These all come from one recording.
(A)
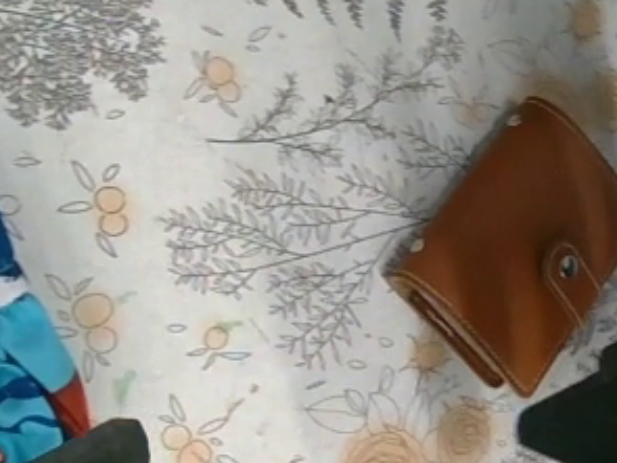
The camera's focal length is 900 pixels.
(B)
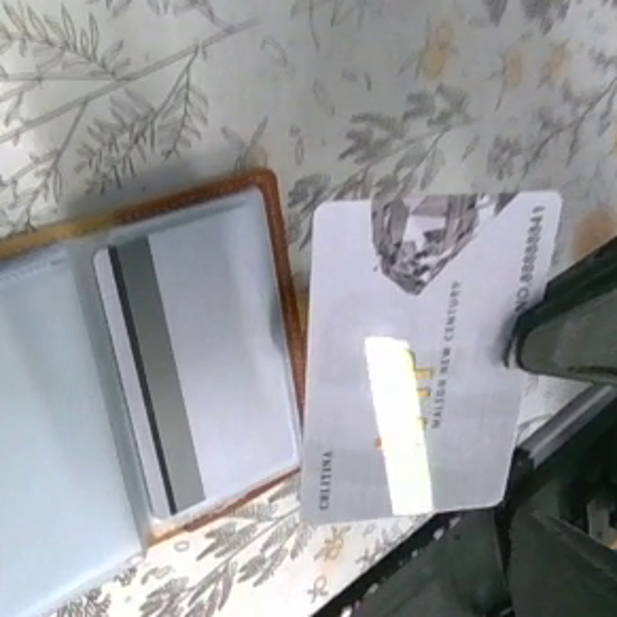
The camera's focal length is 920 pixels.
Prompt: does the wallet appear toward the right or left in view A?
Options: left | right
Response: right

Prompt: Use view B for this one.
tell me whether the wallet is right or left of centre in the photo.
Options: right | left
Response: left

